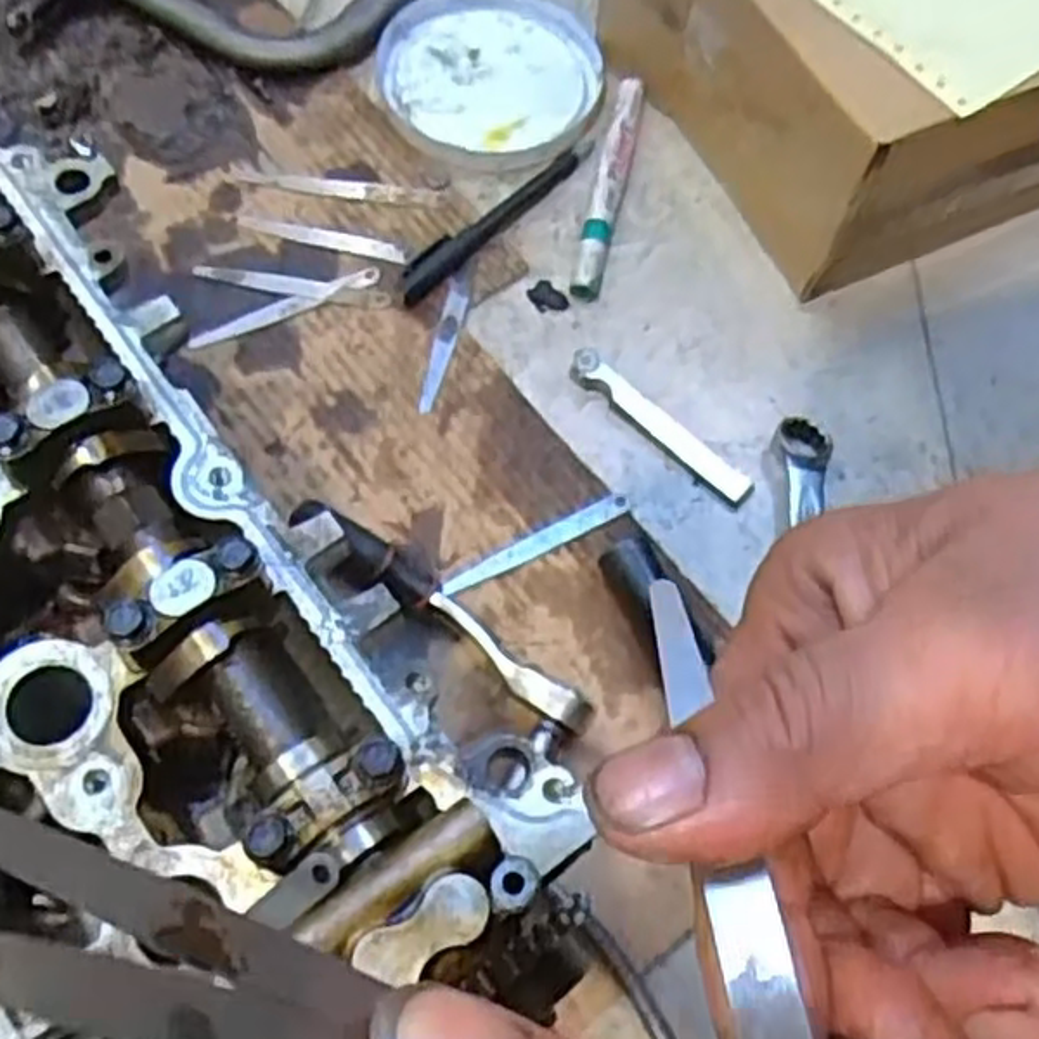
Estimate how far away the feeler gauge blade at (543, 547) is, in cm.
48.8
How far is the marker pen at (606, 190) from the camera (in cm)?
56.4
